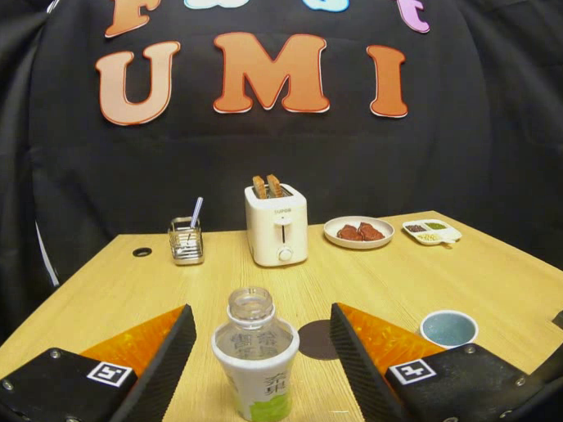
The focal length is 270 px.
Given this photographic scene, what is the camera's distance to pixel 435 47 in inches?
29.95

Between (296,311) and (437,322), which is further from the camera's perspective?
(296,311)

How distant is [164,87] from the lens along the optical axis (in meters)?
0.651

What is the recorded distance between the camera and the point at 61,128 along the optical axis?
0.613 metres

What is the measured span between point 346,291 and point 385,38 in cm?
95.0

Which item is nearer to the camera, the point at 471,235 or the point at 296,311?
the point at 296,311

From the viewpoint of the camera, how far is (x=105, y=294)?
1.379ft

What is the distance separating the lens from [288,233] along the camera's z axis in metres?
0.535

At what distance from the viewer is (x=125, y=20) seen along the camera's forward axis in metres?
0.549

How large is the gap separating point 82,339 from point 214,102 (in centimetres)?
73.1

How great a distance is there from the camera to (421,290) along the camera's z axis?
0.452m

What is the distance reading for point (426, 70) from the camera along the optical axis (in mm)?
780

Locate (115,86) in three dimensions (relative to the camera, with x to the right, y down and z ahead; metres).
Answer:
(-0.501, -0.434, 0.618)

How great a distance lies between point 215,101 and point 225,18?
343 millimetres

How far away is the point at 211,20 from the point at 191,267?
82.4 centimetres

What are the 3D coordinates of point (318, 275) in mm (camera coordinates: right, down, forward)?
(77, 150, 529)

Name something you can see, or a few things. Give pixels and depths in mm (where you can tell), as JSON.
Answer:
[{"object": "juice bottle", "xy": [257, 365], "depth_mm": 146}, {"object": "toaster", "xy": [276, 226], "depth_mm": 522}, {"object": "pale blue cup", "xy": [448, 328], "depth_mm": 262}, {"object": "dark round coaster", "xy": [317, 339], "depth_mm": 356}, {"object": "table", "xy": [126, 295], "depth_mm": 432}, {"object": "wire holder", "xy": [186, 241]}]

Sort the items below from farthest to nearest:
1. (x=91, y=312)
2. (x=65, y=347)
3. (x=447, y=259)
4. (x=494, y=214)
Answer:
1. (x=494, y=214)
2. (x=447, y=259)
3. (x=91, y=312)
4. (x=65, y=347)
